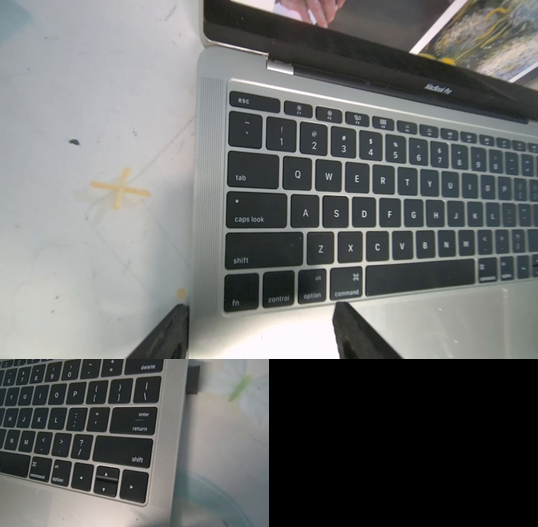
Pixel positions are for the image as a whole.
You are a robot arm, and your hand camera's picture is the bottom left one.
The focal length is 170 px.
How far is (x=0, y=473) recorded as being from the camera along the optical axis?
15.7 centimetres

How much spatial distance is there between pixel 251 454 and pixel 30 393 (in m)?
0.180

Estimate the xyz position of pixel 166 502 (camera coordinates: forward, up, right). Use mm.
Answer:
(99, -32, 19)

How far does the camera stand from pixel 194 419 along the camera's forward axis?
10.4 centimetres

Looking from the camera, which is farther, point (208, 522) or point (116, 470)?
point (116, 470)

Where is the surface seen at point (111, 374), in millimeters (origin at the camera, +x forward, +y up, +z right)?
(131, 46, -16)

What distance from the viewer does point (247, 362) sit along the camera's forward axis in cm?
9.9

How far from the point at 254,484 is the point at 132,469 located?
0.218 feet

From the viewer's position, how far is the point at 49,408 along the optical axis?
0.152 metres

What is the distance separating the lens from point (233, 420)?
0.096 metres

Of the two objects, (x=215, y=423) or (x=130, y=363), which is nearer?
(x=215, y=423)

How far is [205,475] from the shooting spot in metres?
0.095

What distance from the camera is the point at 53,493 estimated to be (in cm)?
13.1

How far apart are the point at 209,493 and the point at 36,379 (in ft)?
0.557

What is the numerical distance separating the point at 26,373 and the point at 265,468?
0.670ft

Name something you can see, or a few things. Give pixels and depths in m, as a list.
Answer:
- laptop [77,519]: 0.119 m
- wireless mouse receiver [193,380]: 0.109 m

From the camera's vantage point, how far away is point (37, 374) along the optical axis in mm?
165

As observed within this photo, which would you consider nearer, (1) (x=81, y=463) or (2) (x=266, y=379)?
(2) (x=266, y=379)
